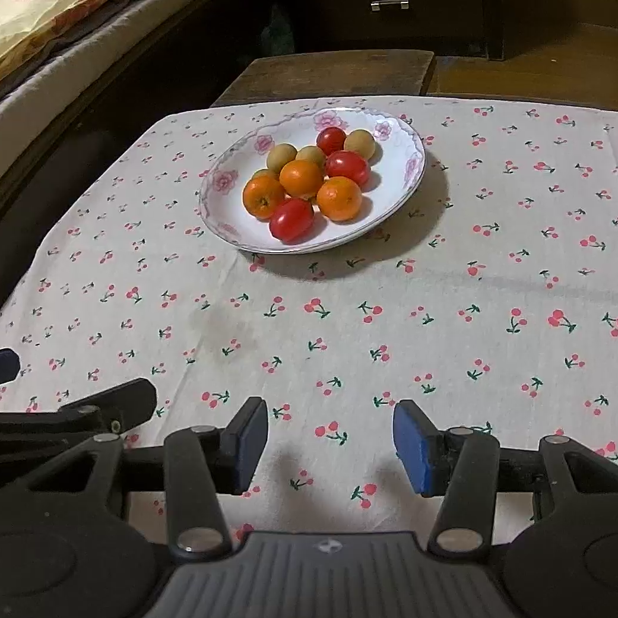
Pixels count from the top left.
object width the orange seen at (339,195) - 34 millimetres.
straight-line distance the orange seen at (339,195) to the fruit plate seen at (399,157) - 72 millimetres.
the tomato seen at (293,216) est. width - 36 millimetres.
